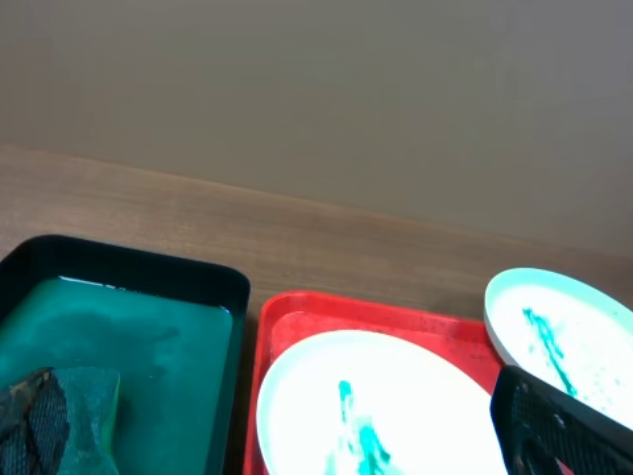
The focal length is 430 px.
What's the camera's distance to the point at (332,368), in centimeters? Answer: around 33.5 cm
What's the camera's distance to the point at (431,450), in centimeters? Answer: around 29.9 cm
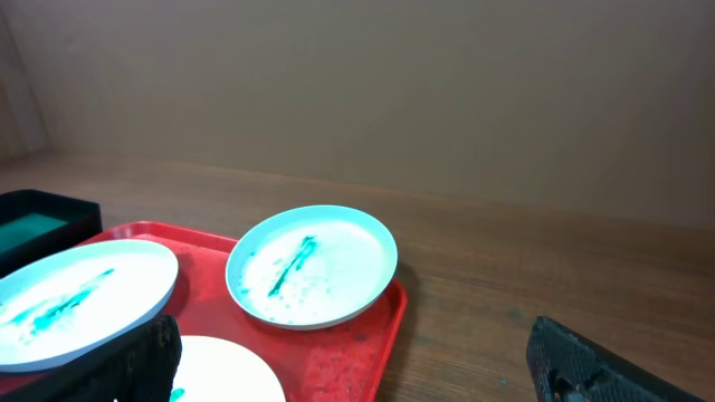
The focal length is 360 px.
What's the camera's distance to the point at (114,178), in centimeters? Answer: around 69.6 cm
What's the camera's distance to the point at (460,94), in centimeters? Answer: around 54.6 cm
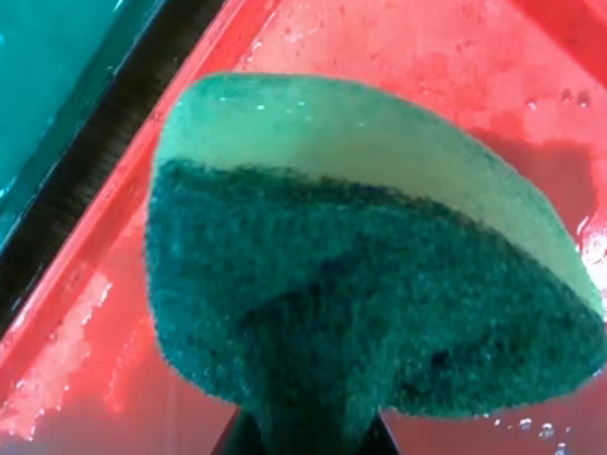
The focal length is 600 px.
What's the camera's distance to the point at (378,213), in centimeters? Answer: around 6.4 cm
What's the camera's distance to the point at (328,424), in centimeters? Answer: around 7.3 cm
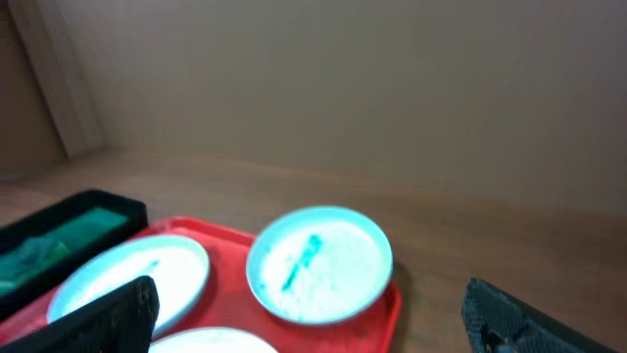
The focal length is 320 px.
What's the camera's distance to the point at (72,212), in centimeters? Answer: around 58.3 cm
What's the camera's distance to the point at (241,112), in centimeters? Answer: around 71.3 cm
